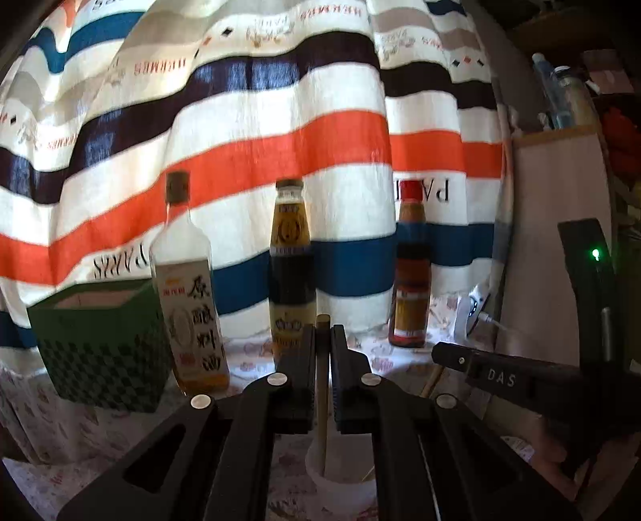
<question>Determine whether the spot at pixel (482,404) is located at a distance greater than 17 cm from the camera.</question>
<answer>Yes</answer>
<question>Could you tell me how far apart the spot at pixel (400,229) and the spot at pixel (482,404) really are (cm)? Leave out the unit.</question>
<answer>37</answer>
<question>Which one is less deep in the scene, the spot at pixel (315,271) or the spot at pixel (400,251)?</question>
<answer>spot at pixel (315,271)</answer>
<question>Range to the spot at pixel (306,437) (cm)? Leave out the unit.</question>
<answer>27</answer>
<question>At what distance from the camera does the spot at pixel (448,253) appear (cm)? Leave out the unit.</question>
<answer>33</answer>
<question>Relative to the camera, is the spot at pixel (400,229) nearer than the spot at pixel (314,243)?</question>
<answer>No</answer>
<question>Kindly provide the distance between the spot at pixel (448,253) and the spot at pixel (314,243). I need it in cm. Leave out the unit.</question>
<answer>20</answer>
